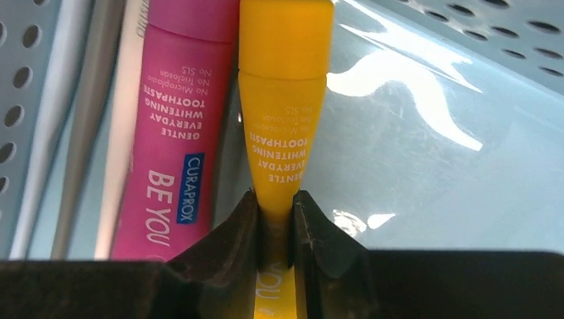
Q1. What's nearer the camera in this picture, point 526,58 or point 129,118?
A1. Point 526,58.

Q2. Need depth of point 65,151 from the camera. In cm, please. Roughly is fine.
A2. Roughly 15 centimeters.

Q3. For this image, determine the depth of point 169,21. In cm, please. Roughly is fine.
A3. Roughly 11 centimeters.

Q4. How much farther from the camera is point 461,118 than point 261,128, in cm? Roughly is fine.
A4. Roughly 4 centimeters.

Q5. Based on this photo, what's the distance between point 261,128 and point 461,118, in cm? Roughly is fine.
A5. Roughly 9 centimeters.

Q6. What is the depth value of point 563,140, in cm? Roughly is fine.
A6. Roughly 15 centimeters.

